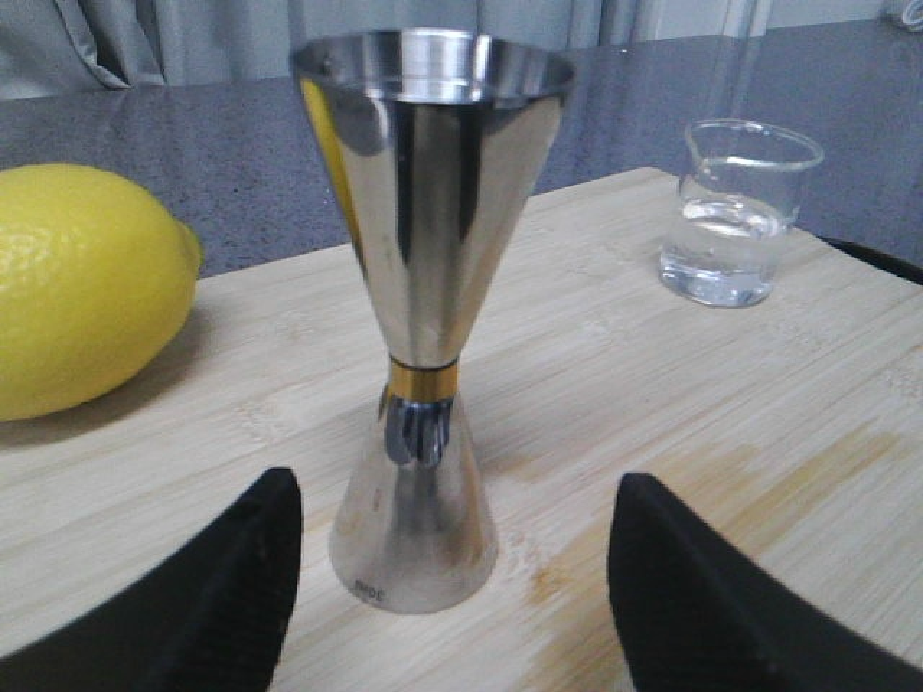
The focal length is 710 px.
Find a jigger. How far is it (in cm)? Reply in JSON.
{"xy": [426, 332], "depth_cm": 13.2}
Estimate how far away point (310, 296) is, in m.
0.27
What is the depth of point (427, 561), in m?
0.16
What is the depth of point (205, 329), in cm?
24.7
